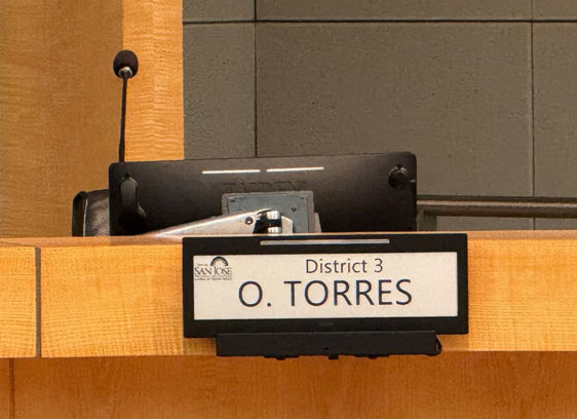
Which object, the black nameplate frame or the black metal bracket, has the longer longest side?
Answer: the black nameplate frame
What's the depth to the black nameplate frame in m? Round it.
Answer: 1.9 metres
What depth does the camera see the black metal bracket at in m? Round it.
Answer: 1.9 metres
